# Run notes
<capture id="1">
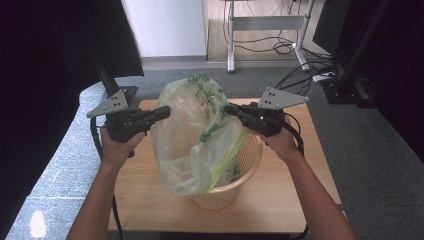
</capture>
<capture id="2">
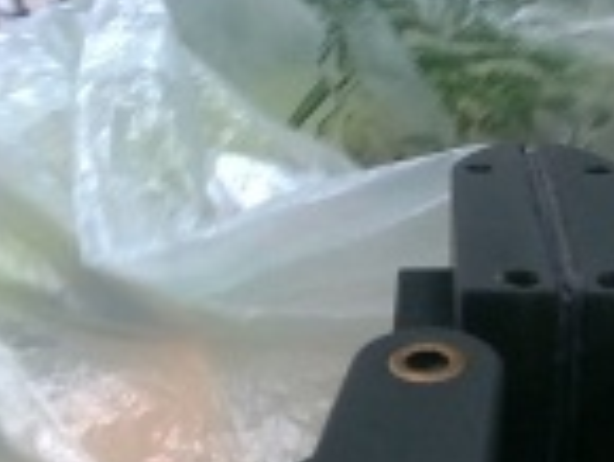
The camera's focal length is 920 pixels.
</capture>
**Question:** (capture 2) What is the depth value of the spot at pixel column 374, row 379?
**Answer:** Roughly 76 mm

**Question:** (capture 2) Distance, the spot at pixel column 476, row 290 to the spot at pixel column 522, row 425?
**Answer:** Roughly 14 mm

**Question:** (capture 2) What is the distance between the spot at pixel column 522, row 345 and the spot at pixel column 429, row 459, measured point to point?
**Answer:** Roughly 25 mm

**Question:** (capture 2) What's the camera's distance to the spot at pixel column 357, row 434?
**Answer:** Roughly 69 mm

